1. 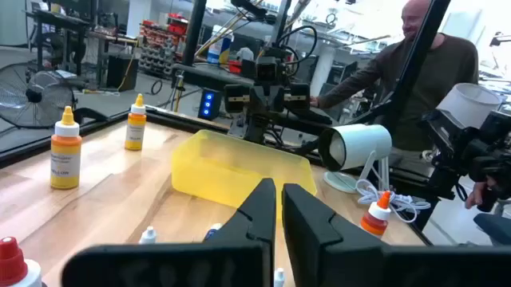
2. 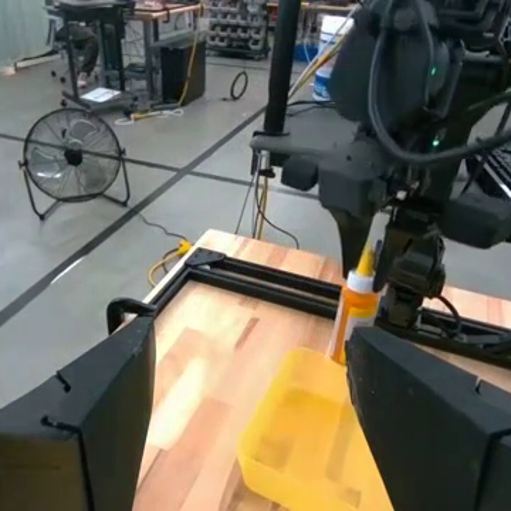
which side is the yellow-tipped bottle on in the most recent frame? Right.
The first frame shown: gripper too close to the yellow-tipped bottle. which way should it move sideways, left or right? Right.
